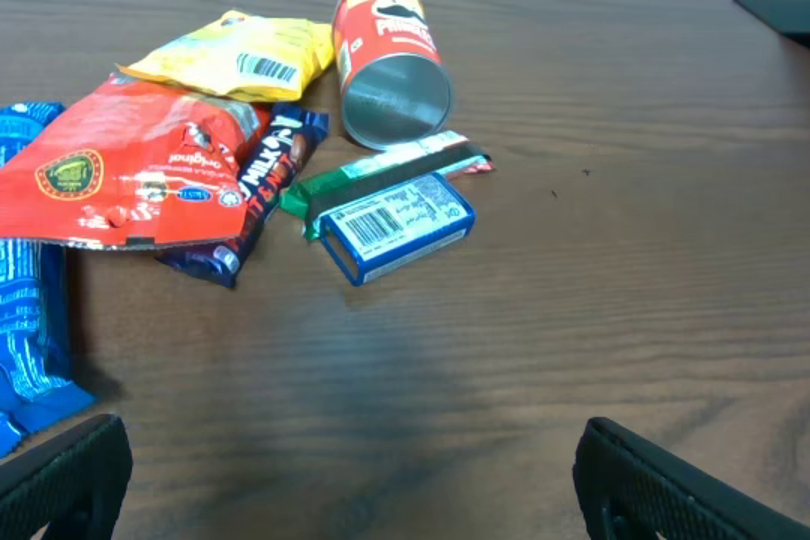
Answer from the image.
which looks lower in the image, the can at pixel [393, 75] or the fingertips the fingertips
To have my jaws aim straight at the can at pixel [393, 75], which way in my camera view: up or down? up
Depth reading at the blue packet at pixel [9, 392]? 7.0 inches
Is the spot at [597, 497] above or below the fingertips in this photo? below
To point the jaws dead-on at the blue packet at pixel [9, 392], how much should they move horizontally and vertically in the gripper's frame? left: 4.9 inches / down: 1.8 inches
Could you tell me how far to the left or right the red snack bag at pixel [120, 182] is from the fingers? left: 3.9 inches
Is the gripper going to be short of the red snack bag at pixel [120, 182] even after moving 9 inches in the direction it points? no
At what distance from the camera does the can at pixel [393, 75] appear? 11.0 inches
